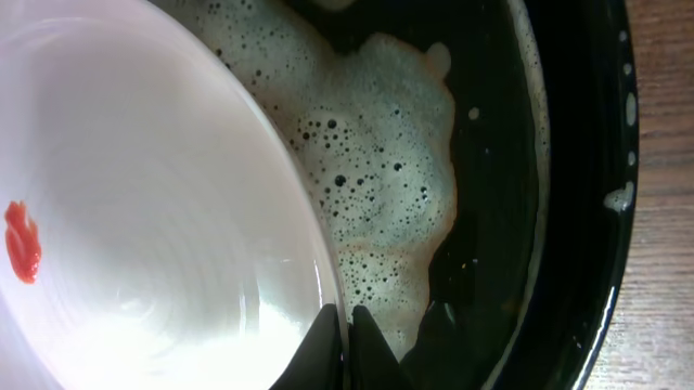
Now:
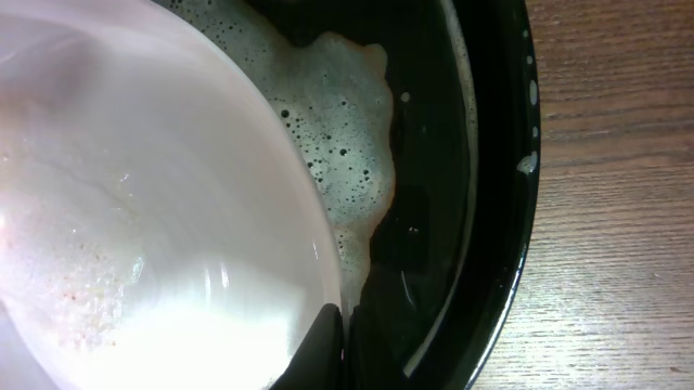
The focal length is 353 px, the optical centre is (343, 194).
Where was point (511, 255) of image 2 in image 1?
[592, 307]
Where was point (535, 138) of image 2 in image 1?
[631, 165]
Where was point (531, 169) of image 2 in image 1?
[625, 205]
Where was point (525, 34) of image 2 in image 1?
[622, 36]
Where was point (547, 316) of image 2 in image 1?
[631, 377]
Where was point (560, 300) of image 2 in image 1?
[649, 358]
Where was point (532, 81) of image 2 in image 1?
[631, 95]
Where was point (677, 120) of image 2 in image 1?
out of view
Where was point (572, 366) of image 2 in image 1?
out of view
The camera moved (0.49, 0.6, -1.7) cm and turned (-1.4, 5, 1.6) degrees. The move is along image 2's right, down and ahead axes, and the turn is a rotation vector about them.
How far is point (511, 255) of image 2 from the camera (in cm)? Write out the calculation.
Match in image 1: (592, 307)
Lens distortion: small
With the camera's turn undone = (592, 307) rotated by (1.4, -5, -1.6) degrees = (550, 286)
Disparity in x = 550 - 511 = 39 px
Pixels from centre = 550 - 343 = 207 px
Depth = (focal length * move right - pixels from centre * move ahead) / disparity = (353 * 0.49 - 207 * (-1.7)) / 39 = (172.97 - (-351.9)) / 39 = 524.87 / 39 = 13.5 cm
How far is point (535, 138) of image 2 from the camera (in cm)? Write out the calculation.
Match in image 1: (631, 165)
Lens distortion: small
With the camera's turn undone = (631, 165) rotated by (1.4, -5, -1.6) degrees = (583, 151)
Disparity in x = 583 - 535 = 48 px
Pixels from centre = 583 - 343 = 240 px
Depth = (focal length * move right - pixels from centre * move ahead) / disparity = (353 * 0.49 - 240 * (-1.7)) / 48 = (172.97 - (-408)) / 48 = 580.97 / 48 = 12.1 cm
